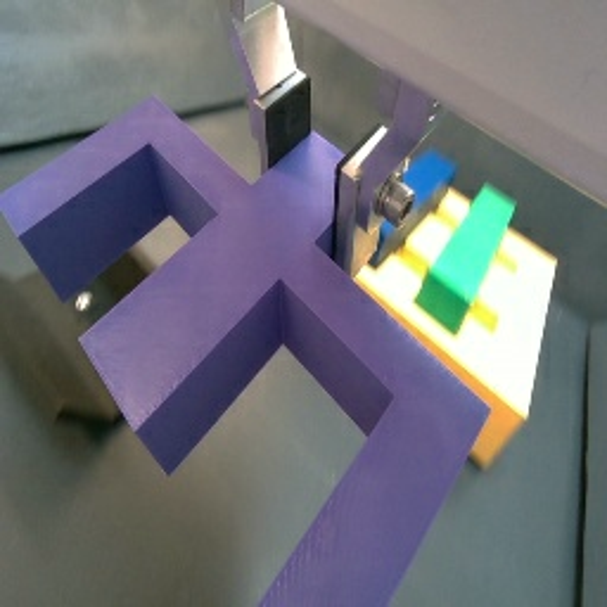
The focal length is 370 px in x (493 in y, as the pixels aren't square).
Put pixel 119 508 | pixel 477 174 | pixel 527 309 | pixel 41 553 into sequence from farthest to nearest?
pixel 477 174 → pixel 527 309 → pixel 119 508 → pixel 41 553

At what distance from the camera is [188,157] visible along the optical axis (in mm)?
138

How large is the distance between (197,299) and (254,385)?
17.5 cm

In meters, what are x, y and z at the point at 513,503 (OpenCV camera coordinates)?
(0.163, 0.114, 0.276)

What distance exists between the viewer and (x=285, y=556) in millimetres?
212

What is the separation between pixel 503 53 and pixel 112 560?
224 mm

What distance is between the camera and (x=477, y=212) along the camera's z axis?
36.9 cm

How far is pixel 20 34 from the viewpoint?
0.373 m

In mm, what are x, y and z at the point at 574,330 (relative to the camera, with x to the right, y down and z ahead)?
(345, 26, 454)

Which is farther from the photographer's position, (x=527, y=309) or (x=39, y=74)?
(x=39, y=74)

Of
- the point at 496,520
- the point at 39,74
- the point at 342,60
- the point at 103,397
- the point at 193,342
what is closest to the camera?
the point at 193,342

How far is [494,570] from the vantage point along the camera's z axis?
9.50 inches

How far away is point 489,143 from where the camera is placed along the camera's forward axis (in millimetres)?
485

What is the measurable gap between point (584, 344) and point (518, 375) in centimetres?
24.3

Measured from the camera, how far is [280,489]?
0.235 metres

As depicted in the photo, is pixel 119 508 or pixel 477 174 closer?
pixel 119 508

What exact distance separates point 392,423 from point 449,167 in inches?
15.10

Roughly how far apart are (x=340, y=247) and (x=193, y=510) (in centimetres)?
15.4

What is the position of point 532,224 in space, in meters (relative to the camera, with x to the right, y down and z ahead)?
(0.306, -0.077, 0.476)

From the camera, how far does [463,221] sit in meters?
0.346

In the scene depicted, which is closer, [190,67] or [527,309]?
[527,309]

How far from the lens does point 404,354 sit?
0.329 ft

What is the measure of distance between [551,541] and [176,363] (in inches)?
11.69
